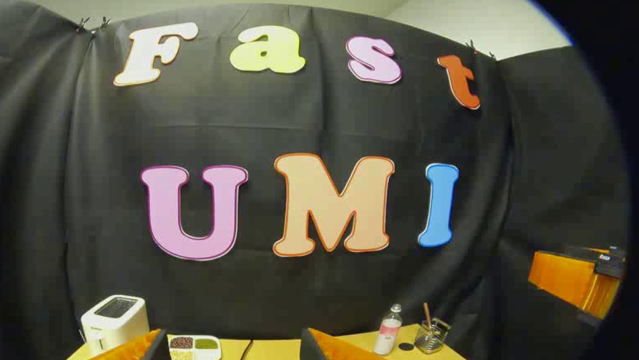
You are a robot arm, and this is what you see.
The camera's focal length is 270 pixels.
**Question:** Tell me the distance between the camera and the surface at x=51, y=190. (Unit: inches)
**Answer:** Approximately 19.6 inches

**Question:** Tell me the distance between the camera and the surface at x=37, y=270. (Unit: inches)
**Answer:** Approximately 15.0 inches

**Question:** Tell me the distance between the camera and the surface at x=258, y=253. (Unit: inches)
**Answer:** Approximately 26.8 inches

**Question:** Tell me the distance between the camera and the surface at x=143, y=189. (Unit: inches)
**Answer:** Approximately 24.5 inches

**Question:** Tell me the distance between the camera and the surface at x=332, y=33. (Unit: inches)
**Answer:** Approximately 33.5 inches

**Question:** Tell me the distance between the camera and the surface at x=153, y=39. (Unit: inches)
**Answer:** Approximately 26.9 inches

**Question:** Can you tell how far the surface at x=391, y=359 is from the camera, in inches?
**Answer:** Approximately 23.5 inches

